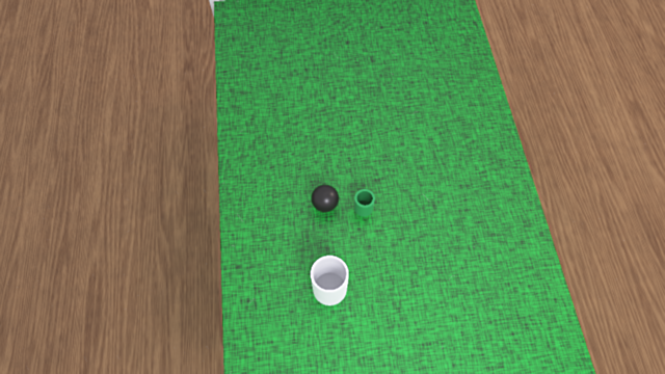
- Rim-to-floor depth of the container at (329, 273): 87 millimetres
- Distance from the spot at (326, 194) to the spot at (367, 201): 98 millimetres
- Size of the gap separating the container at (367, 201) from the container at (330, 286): 131 millimetres
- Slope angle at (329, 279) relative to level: 0 degrees
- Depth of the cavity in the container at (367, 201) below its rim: 43 millimetres
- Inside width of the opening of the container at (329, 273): 61 millimetres
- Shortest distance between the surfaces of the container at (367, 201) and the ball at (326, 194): 31 millimetres
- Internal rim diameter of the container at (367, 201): 32 millimetres
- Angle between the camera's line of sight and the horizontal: 63 degrees
